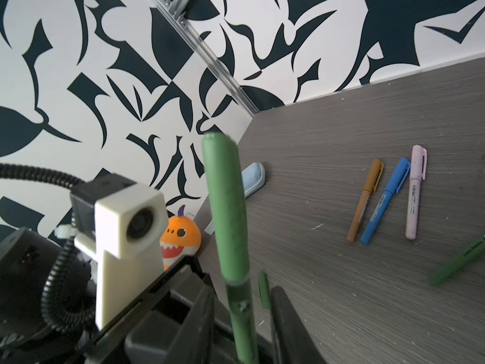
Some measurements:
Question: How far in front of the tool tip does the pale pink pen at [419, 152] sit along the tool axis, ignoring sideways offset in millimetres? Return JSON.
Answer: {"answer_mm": 240}

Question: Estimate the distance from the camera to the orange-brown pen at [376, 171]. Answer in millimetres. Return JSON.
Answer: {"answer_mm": 354}

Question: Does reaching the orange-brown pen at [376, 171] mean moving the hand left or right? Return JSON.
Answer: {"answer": "right"}

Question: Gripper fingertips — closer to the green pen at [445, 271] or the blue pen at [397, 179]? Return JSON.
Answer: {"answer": "green pen"}

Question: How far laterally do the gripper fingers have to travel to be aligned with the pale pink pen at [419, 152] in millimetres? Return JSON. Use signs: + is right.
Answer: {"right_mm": 256}

